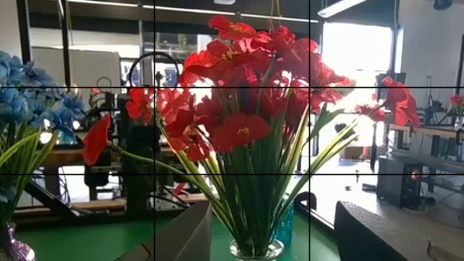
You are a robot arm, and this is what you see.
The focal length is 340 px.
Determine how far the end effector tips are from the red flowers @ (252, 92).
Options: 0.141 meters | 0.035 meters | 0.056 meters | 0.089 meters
0.141 meters
